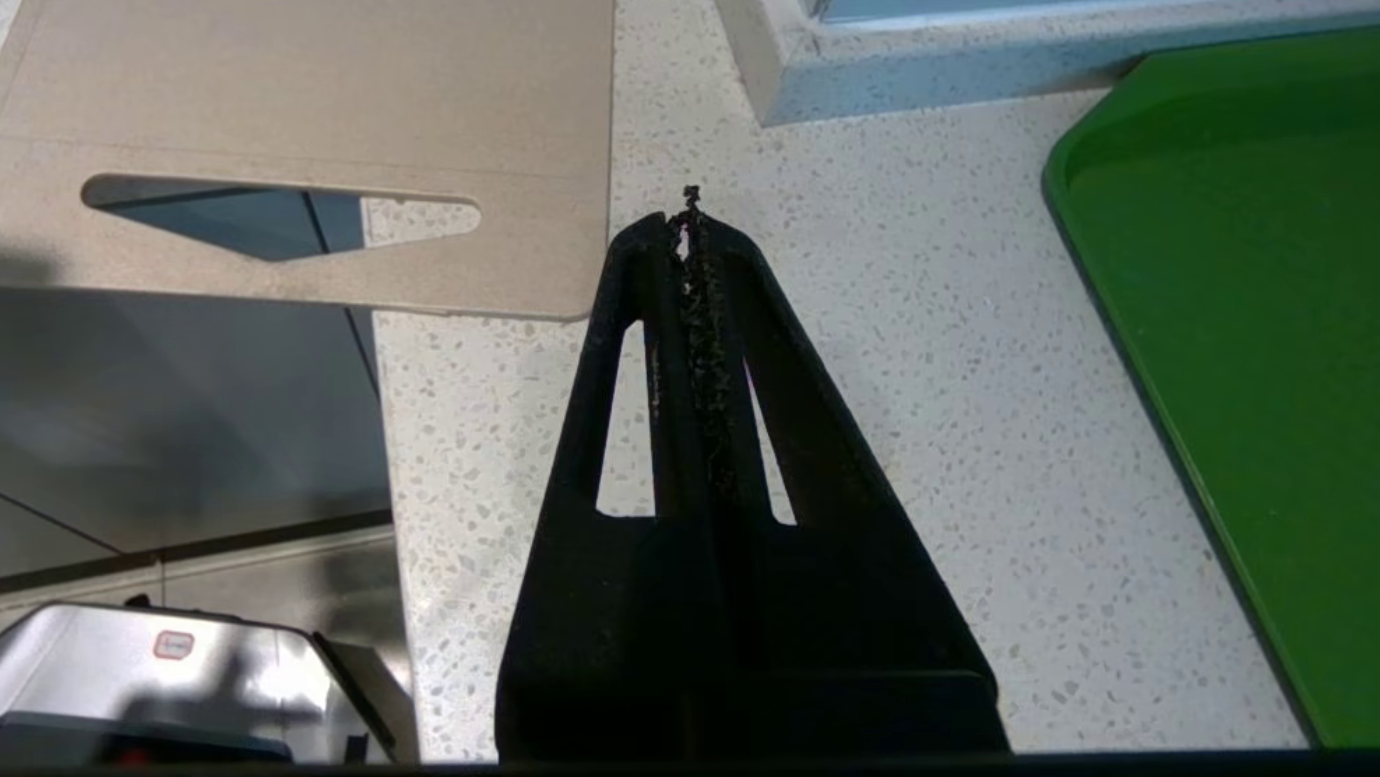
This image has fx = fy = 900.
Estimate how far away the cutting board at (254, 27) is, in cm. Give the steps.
Real span ≈ 25.7 cm
Opposite edges: (16, 15), (611, 46)
Span in the image = √((611 - 16)² + (46 - 15)²) = 596 px
Distance = focal length × real span / span in the image = 900 × 25.7 / 596 = 38.8 cm
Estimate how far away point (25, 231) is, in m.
0.339
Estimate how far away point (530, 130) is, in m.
0.387
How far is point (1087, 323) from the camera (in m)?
0.390
